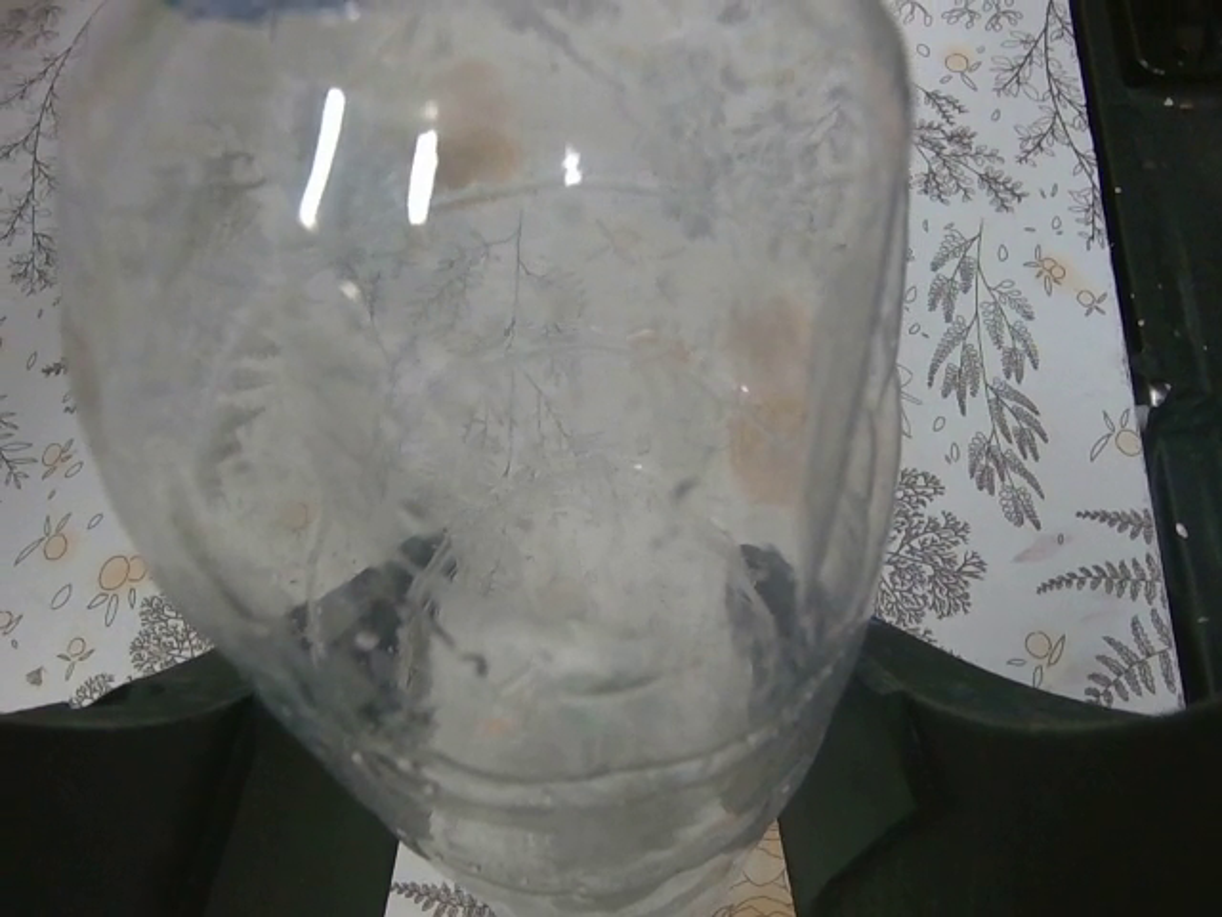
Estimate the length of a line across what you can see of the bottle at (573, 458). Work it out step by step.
Actual size ≈ 26.6 cm
Opposite edges: (96, 458), (896, 458)
Apparent size = 896 - 96 = 800 px
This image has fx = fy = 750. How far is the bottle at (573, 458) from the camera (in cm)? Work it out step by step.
Distance from the camera = focal length · actual size / apparent size = 750 · 26.6 / 800 = 24.9 cm
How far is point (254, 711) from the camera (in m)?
0.078
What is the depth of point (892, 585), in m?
0.223
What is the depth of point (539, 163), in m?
0.273
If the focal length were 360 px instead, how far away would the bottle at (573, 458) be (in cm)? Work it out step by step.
Distance from the camera = focal length · actual size / apparent size = 360 · 26.6 / 800 = 12.0 cm
